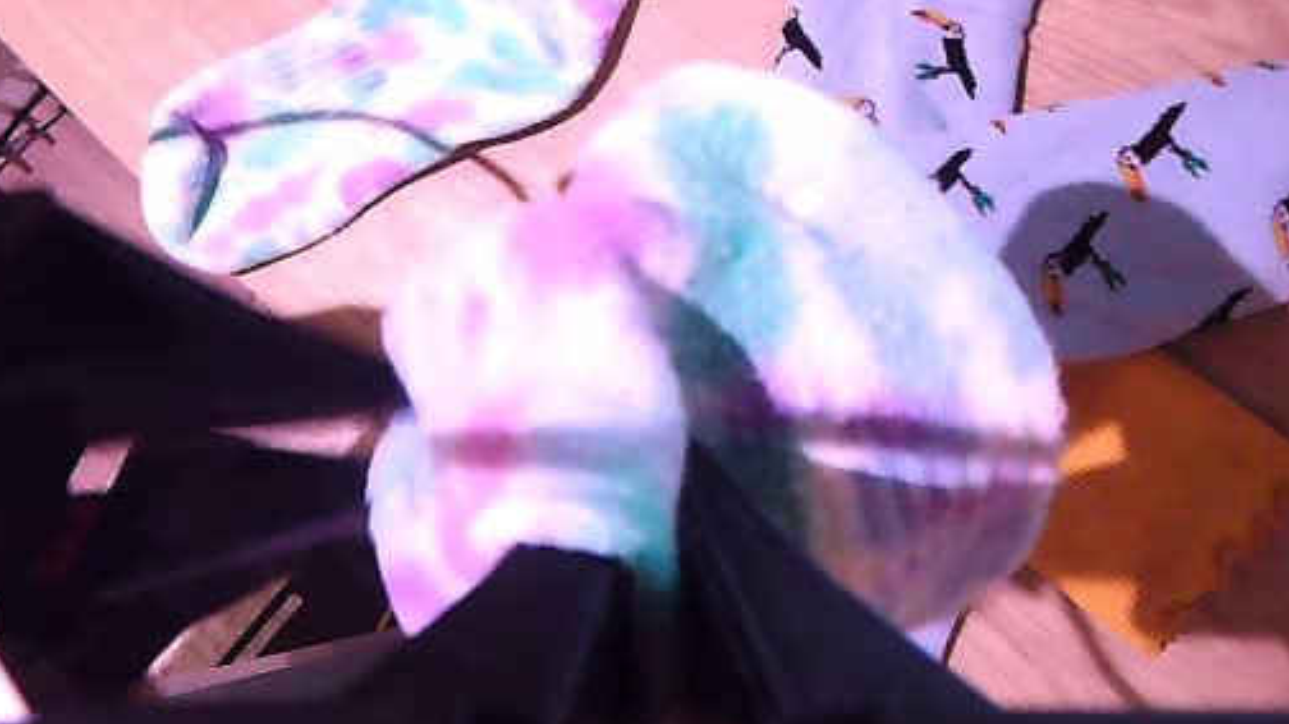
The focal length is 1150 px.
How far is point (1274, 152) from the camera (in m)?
0.32
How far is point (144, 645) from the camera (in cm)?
23.0
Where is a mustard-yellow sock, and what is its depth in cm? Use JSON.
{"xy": [1157, 492], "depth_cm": 33.0}
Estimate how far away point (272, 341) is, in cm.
23.0
